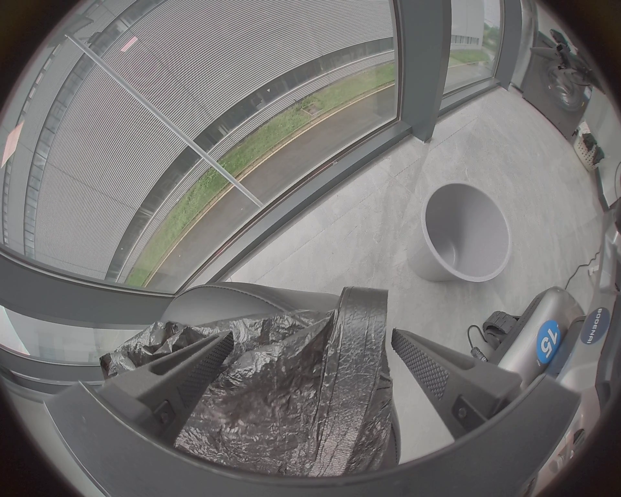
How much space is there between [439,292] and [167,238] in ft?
2.98

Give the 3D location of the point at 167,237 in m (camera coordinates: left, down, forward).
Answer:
(0.487, -0.040, 0.465)

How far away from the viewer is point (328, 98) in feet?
1.36

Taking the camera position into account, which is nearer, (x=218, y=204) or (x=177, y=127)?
(x=177, y=127)

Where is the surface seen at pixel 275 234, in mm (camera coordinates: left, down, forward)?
(138, -58, 648)

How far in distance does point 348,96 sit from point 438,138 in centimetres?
46.0

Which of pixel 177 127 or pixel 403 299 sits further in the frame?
pixel 403 299

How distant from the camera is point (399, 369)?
0.40 meters

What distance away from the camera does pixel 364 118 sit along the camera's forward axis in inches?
21.23

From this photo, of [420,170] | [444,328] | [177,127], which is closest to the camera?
[177,127]

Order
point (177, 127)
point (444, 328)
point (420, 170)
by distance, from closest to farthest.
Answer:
point (177, 127)
point (444, 328)
point (420, 170)

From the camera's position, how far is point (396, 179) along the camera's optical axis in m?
0.57

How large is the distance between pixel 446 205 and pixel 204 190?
67.2cm

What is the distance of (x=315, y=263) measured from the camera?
576mm

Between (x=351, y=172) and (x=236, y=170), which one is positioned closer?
(x=236, y=170)

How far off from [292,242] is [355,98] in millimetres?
571

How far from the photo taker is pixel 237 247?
63.8 cm

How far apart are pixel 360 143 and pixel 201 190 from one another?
2.008 ft

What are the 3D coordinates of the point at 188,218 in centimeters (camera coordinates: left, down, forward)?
(40.2, -10.1, 47.3)

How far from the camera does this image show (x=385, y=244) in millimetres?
527

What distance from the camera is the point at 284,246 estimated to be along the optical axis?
62.5cm

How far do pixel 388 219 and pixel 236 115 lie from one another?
0.55 metres

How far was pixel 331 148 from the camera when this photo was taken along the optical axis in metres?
0.59
